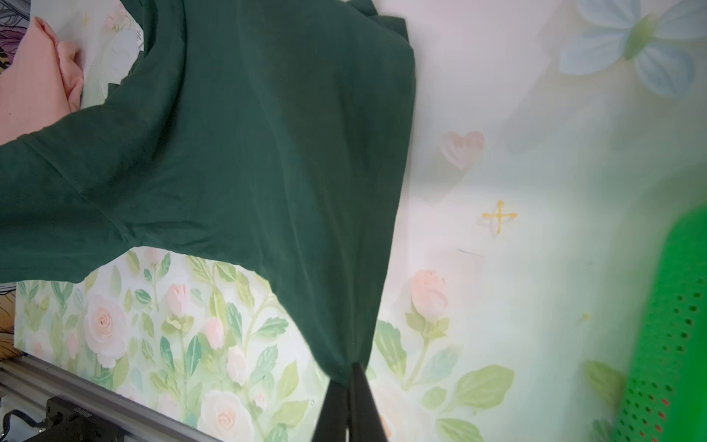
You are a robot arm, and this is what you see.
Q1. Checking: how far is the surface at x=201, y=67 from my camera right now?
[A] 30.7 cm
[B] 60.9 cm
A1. A

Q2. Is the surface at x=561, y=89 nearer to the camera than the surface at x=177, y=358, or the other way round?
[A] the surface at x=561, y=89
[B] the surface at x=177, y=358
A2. A

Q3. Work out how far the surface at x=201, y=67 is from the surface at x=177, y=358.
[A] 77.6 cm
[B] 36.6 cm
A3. B

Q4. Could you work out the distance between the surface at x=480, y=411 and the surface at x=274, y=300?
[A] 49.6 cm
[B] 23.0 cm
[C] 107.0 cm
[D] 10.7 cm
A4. B

